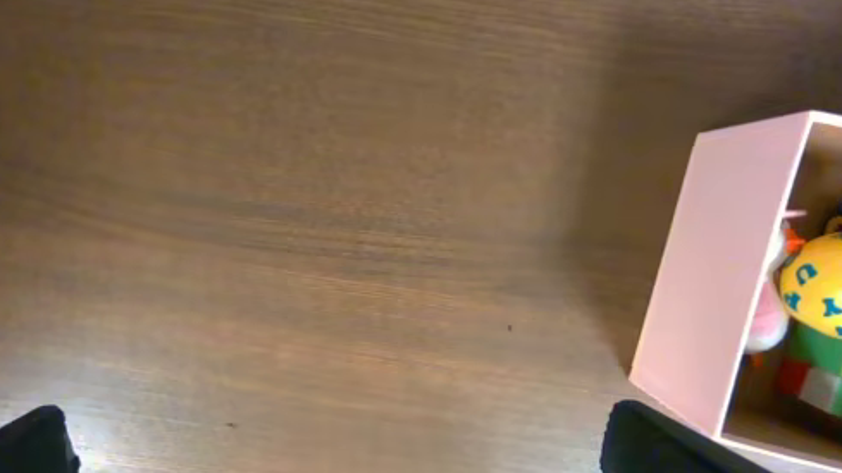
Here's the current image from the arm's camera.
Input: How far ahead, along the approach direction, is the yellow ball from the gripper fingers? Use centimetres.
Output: 20.5
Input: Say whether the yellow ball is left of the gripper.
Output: no
